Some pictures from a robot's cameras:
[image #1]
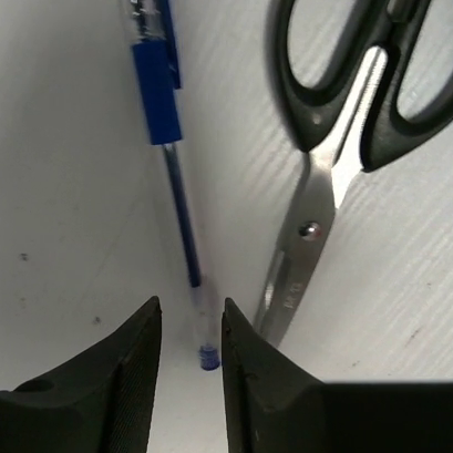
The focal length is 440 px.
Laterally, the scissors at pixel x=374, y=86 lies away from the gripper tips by 6 centimetres right.
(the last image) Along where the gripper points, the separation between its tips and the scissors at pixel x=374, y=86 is 4 centimetres.
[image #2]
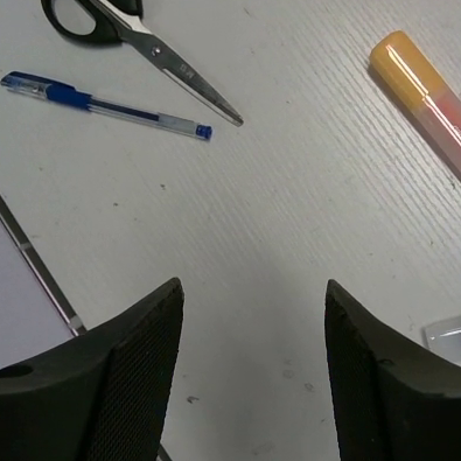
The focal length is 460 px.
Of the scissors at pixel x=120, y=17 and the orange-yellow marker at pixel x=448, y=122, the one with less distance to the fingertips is the orange-yellow marker.
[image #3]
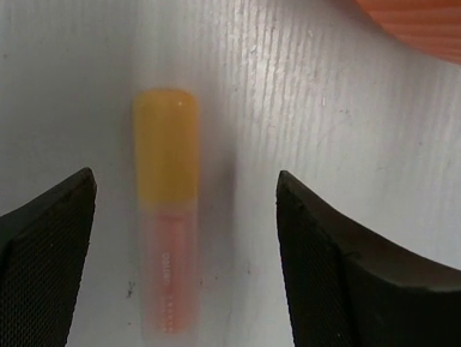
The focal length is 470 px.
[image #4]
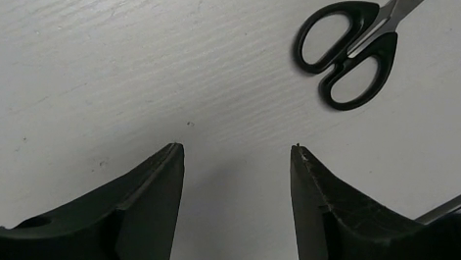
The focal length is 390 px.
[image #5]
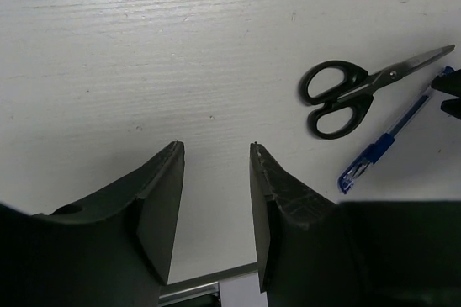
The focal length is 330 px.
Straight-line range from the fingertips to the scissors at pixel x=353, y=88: 17 centimetres.
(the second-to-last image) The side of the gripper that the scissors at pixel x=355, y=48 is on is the right.
